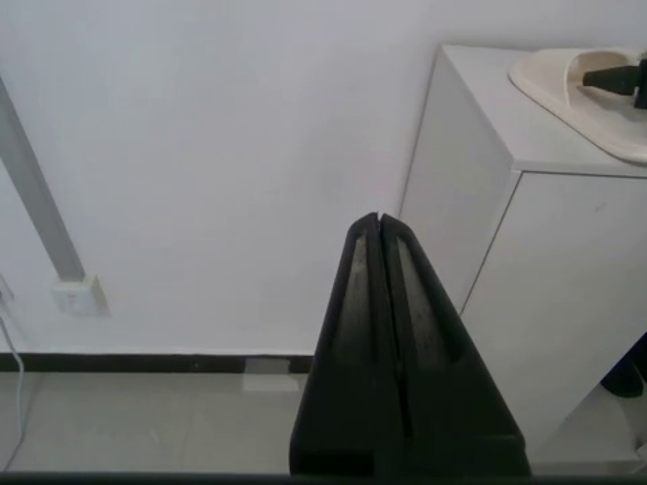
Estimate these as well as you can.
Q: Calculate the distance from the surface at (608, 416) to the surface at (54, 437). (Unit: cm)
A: approx 80.6 cm
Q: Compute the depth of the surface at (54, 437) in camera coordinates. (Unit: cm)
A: About 65.0 cm from the camera.
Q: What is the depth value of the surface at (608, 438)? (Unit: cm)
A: About 59.3 cm.
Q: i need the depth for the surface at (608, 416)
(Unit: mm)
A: Looks like 614 mm.
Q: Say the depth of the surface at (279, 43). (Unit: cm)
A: About 39.1 cm.
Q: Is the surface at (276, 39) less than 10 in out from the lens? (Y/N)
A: N
